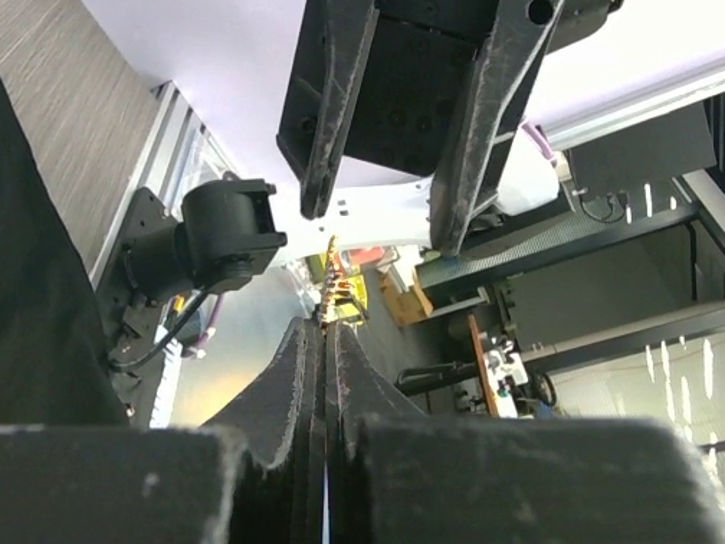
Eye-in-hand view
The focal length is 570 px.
Roughly how far is pixel (x=567, y=402) from pixel (x=397, y=213) in the actual scene (meters)? Round it.

4.0m

Tell me how far into the scene pixel (x=656, y=400) sits, measured from the camera. Use meters. Round it.

4.0m

Give the depth of pixel (x=397, y=213) relative to the camera. Use meters. Round it.

0.5m

Tell me if pixel (x=564, y=301) is beyond 9m from the camera. Reply YES or NO.

NO

